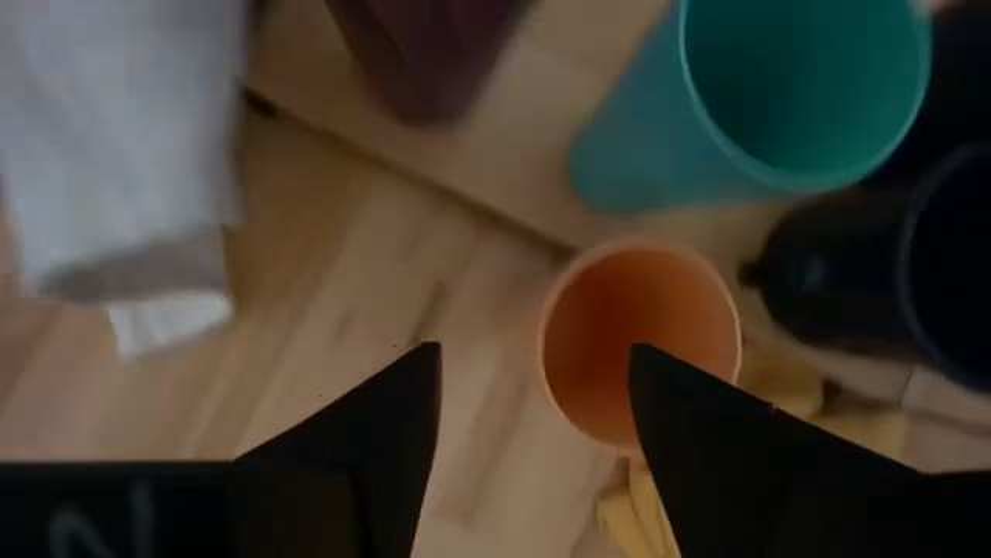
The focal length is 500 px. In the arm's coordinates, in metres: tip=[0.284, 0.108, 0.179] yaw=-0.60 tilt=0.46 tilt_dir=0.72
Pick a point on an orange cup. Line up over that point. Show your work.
Orange cup: pixel (638, 293)
Spot straight below the gripper: (477, 346)
Offset right in the picture: about 0.064 m
Offset up in the picture: about 0.025 m
Picture right, in the arm's axes = (cos(yaw), sin(yaw)) = (cos(-0.60), sin(-0.60)) = (0.825, -0.565)
Picture up, in the arm's axes = (-sin(yaw), cos(yaw)) = (0.565, 0.825)
Move = offset right * picture right + offset up * picture up = 0.064 * (0.825, -0.565) + 0.025 * (0.565, 0.825) = (0.067, -0.016) m
New position = tip + move = (0.284, 0.108) + (0.067, -0.016) = (0.351, 0.092) m
Length of the move = sqrt(0.067^2 + (-0.016)^2) = 0.069 m
Lined up before the move (within 0.02 m)? 0.069 >= 0.02, so no
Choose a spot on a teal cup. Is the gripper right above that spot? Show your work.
Teal cup: pixel (759, 109)
Spot straight below the gripper: (477, 346)
Offset right in the picture: about 0.092 m
Offset up in the picture: about 0.088 m
Picture right, in the arm's axes = (cos(yaw), sin(yaw)) = (cos(-0.60), sin(-0.60)) = (0.825, -0.565)
Picture up, in the arm's axes = (-sin(yaw), cos(yaw)) = (0.565, 0.825)
Move = offset right * picture right + offset up * picture up = 0.092 * (0.825, -0.565) + 0.088 * (0.565, 0.825) = (0.126, 0.021) m
New position = tip + move = (0.284, 0.108) + (0.126, 0.021) = (0.410, 0.129) m
Length of the move = sqrt(0.126^2 + 0.021^2) = 0.128 m
Lined up (within 0.02 m)? 0.128 >= 0.02, so no
